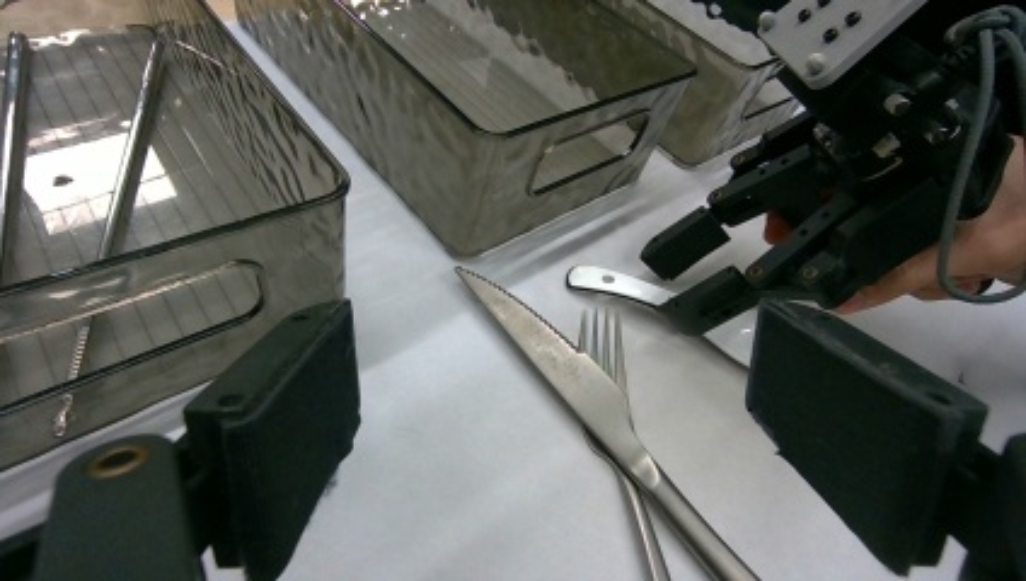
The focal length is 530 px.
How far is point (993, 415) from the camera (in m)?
0.276
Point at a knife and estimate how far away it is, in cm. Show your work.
Position in the image: (589, 393)
Opposite edges: (594, 433), (625, 407)
Apparent size = √((625 - 594)² + (433 - 407)²) = 40 px
Real size ≈ 1.7 cm
Depth = focal length × real size / apparent size = 530 × 1.7 / 40 = 22.5 cm
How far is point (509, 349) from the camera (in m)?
0.238
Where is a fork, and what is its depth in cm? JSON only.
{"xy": [594, 344], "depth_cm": 24.8}
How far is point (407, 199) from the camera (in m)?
0.273
